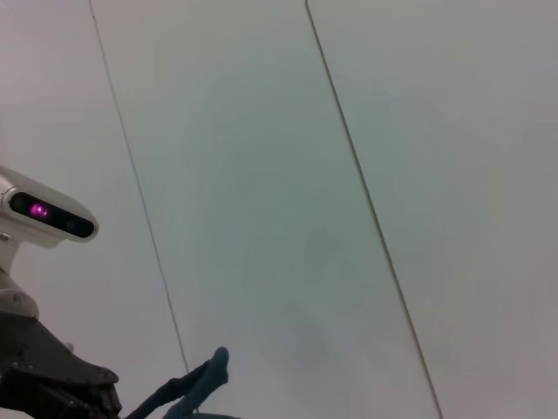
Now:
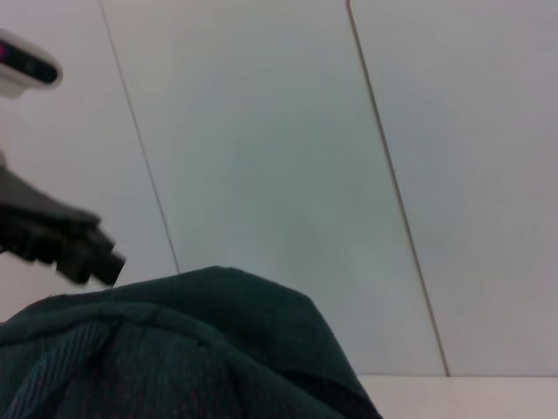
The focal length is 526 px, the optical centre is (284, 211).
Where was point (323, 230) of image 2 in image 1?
[335, 349]
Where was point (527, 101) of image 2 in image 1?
[519, 231]
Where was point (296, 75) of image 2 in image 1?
[305, 203]
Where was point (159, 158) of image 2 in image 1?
[176, 276]
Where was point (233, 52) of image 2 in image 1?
[247, 182]
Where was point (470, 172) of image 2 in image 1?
[473, 295]
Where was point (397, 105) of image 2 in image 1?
[399, 231]
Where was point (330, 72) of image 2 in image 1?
[337, 201]
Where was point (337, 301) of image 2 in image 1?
out of view
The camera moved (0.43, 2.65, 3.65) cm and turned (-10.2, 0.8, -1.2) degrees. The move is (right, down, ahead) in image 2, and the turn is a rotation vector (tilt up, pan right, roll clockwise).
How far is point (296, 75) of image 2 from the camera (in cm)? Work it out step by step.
Match in image 1: (305, 203)
Lens distortion: small
Corrected for the turn = (305, 203) rotated by (10.2, -0.8, 1.2) degrees = (299, 108)
Disparity in y = 108 − 75 = 33 px
Pixels from centre = 108 − 211 = -103 px
Depth = (focal length × move down − pixels from centre × move ahead) / disparity = (526 × 2.65 − (-103) × 3.65) / 33 = (1393.9 − (-375.95)) / 33 = 1769.85 / 33 = 53.6 cm
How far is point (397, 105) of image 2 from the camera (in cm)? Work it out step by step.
Match in image 1: (399, 231)
Lens distortion: small
Corrected for the turn = (399, 231) rotated by (10.2, -0.8, 1.2) degrees = (393, 139)
Disparity in y = 139 − 105 = 34 px
Pixels from centre = 139 − 211 = -72 px
Depth = (focal length × move down − pixels from centre × move ahead) / disparity = (526 × 2.65 − (-72) × 3.65) / 34 = (1393.9 − (-262.8)) / 34 = 1656.7 / 34 = 48.7 cm
